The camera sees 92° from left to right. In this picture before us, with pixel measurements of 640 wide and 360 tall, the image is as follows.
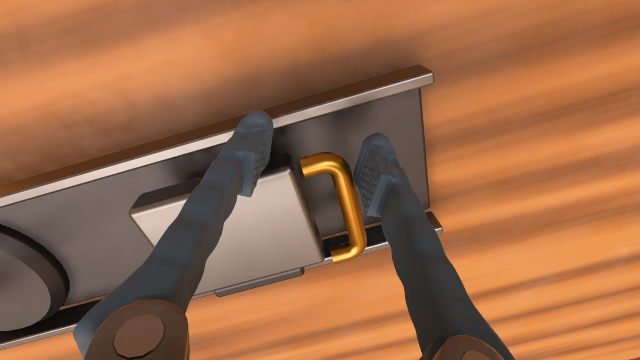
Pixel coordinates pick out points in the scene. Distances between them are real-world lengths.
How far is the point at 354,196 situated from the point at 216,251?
94 mm

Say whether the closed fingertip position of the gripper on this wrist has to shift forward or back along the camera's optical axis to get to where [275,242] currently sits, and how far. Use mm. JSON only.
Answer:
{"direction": "forward", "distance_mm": 21}

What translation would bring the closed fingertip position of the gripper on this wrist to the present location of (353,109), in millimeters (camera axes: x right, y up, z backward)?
(24, 28, -24)

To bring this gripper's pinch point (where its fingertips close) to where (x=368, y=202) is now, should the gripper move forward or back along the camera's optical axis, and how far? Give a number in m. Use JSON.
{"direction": "back", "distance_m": 0.024}

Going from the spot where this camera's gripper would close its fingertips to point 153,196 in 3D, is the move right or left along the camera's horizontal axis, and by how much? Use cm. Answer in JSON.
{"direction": "left", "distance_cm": 9.6}

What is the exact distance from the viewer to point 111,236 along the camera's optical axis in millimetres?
233

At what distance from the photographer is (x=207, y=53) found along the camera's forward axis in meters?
0.182

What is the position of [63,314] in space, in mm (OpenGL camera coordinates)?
(-216, -113, -259)

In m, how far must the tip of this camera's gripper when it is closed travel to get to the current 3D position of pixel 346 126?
0.040

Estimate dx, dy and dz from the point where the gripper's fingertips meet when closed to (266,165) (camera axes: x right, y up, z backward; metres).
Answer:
(-0.028, -0.009, 0.000)

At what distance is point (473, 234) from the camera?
0.282 m

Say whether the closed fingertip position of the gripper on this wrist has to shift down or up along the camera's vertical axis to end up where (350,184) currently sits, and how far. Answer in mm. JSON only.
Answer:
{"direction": "down", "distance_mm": 20}

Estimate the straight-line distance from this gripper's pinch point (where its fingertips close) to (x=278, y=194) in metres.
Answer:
0.034

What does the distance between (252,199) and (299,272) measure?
0.223 feet

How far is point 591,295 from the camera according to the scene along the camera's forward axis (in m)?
0.352

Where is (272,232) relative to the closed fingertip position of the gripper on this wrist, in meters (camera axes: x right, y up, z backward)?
(-0.027, -0.050, -0.016)

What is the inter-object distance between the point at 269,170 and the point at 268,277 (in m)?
0.083

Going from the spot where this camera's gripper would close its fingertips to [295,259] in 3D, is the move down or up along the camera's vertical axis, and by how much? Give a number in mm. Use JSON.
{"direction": "down", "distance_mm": 71}

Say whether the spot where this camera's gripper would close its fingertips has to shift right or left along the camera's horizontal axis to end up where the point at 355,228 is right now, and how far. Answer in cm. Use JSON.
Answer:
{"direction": "right", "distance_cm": 2.5}

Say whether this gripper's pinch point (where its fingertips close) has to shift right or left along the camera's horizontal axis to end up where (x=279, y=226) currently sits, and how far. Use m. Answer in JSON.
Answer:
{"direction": "left", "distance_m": 0.022}
